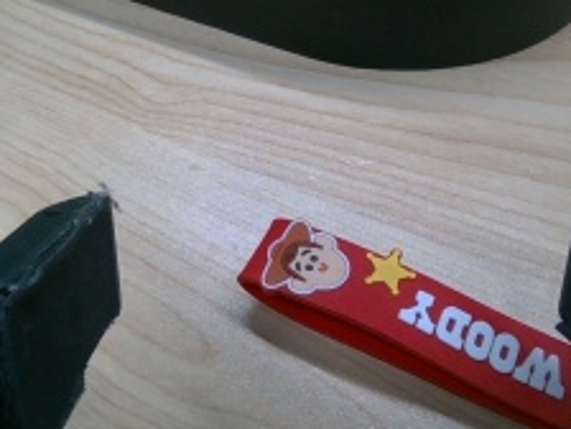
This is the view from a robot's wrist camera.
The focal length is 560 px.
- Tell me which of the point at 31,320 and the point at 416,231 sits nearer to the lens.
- the point at 31,320
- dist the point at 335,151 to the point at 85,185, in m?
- 0.068 m
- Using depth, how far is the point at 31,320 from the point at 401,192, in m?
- 0.098 m
